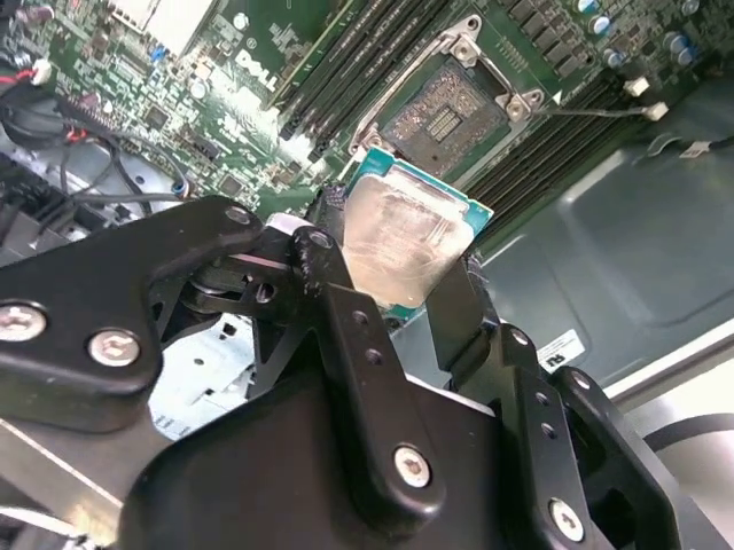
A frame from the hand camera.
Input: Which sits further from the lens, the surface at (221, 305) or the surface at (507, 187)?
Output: The surface at (507, 187).
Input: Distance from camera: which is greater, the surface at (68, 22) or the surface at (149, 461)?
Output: The surface at (68, 22).
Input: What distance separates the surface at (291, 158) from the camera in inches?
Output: About 11.3 inches.
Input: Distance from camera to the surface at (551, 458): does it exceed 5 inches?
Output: No.
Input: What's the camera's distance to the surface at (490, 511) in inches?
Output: About 2.8 inches.
